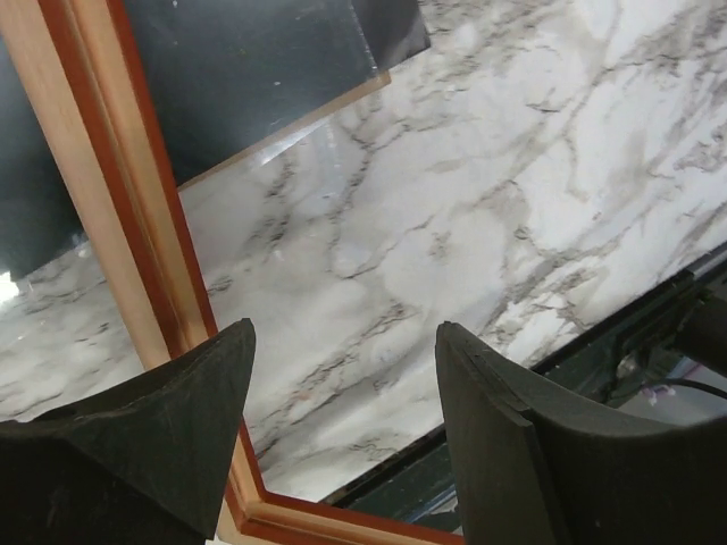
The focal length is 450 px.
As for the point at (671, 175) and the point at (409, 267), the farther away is the point at (671, 175).
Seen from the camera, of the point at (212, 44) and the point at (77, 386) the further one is the point at (77, 386).
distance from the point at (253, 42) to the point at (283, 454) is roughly 0.200 meters
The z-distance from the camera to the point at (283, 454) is 0.243 meters.
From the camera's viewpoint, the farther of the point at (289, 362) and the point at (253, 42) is the point at (289, 362).
